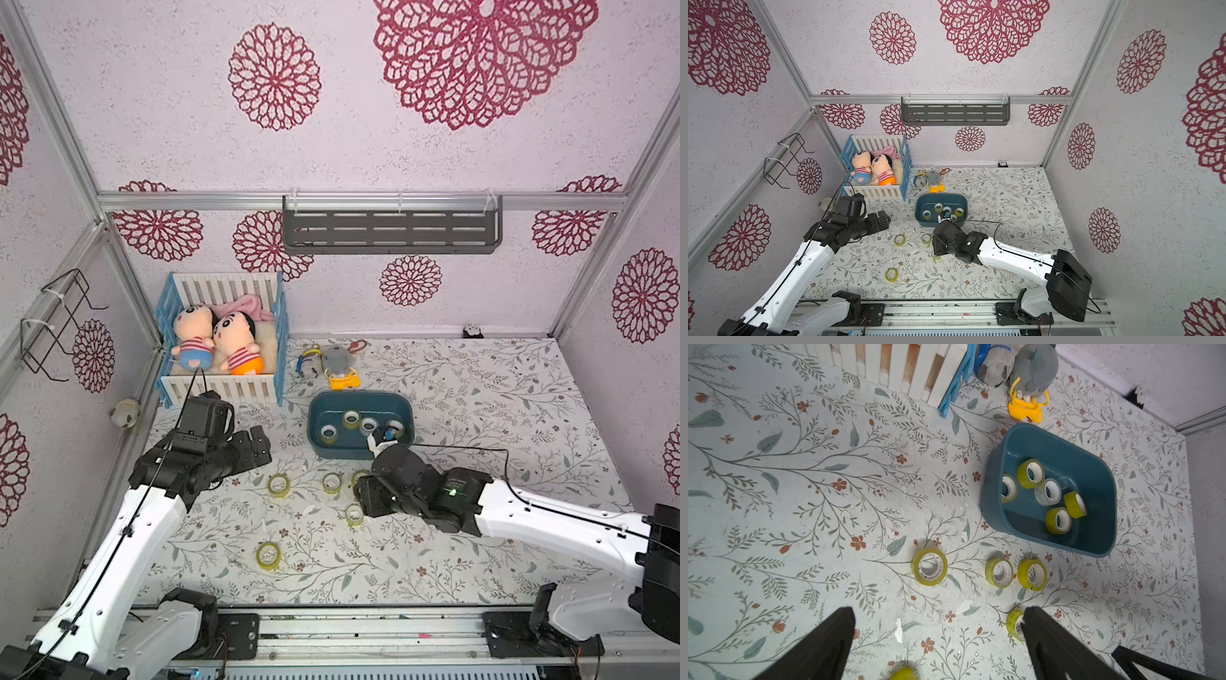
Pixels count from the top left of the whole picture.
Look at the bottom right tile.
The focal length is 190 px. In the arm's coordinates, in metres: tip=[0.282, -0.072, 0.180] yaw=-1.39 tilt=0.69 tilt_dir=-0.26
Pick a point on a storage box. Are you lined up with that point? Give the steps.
Storage box: at (1096, 472)
Where the gripper would land if it went straight down: (901, 566)
Error right in the image ≈ 0.353 m
Error up in the image ≈ 0.154 m
Image right, in the arm's axes = (cos(yaw), sin(yaw)) = (cos(-1.39), sin(-1.39)) = (0.180, -0.984)
Image up, in the arm's axes = (-sin(yaw), cos(yaw)) = (0.984, 0.180)
Move = error right × image right + error up × image up = 0.353 × (0.180, -0.984) + 0.154 × (0.984, 0.180) = (0.215, -0.320) m
Target = tip + move = (0.282, -0.072) + (0.215, -0.320) = (0.497, -0.392) m
Distance to move = √(0.215² + (-0.320)²) = 0.386 m
Lined up (within 0.02 m)? 0.386 ≥ 0.02, so no
